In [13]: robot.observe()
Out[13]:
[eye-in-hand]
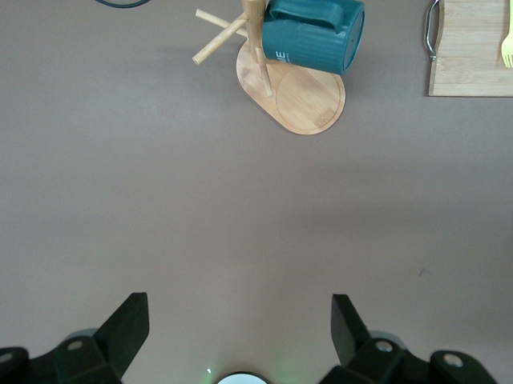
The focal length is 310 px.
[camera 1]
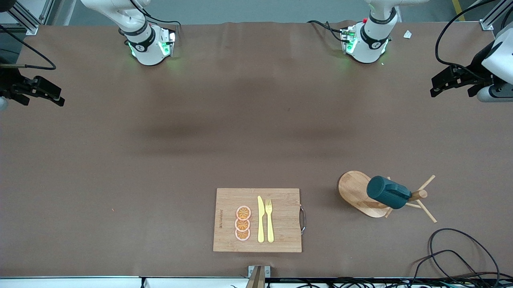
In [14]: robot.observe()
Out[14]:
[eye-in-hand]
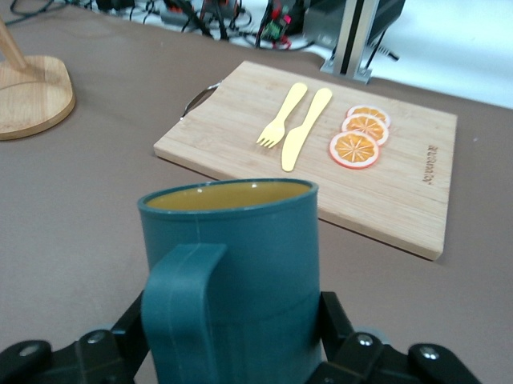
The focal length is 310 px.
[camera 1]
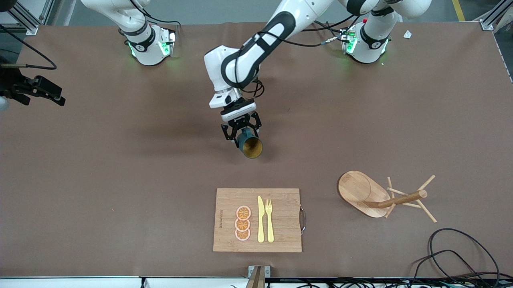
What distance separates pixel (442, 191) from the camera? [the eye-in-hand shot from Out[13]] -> About 61.8 centimeters
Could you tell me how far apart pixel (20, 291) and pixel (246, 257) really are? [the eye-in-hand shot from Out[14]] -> About 26.6 centimeters
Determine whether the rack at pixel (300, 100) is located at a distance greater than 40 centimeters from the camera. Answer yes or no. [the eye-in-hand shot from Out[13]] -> Yes
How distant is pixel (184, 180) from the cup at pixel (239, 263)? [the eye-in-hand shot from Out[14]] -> About 26.3 centimeters
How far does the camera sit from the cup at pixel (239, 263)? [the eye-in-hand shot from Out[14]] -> About 10.9 centimeters
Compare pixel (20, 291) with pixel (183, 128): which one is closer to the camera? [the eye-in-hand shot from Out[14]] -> Pixel (20, 291)
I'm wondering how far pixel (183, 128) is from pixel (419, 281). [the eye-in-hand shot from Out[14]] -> About 31.2 centimeters
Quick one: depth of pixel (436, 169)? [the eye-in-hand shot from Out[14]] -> About 35.4 centimeters
